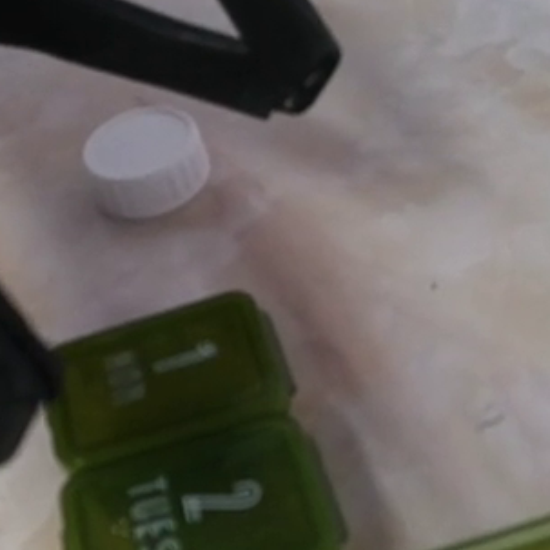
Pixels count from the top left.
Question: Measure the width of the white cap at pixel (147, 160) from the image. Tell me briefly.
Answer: It measures about 2.8 centimetres.

